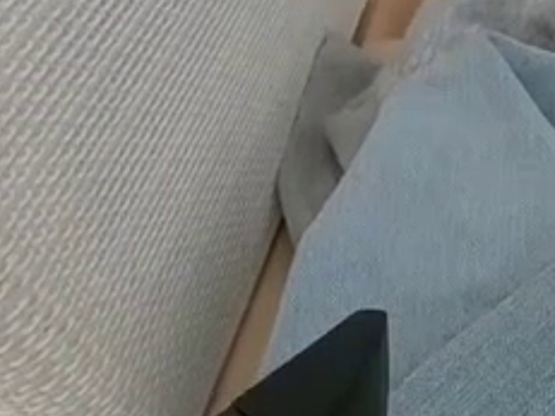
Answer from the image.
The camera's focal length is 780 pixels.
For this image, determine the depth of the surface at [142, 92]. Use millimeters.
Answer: about 251 mm
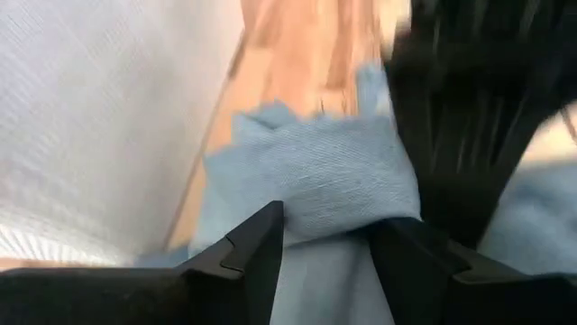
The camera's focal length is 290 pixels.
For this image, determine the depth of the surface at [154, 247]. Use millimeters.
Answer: about 232 mm
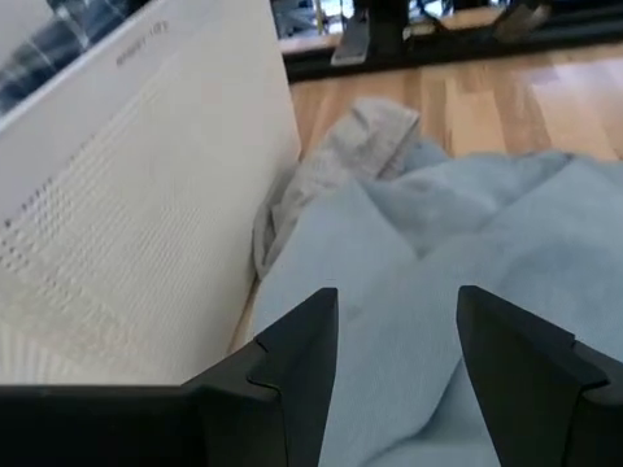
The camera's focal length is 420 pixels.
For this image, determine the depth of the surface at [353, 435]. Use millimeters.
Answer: about 183 mm
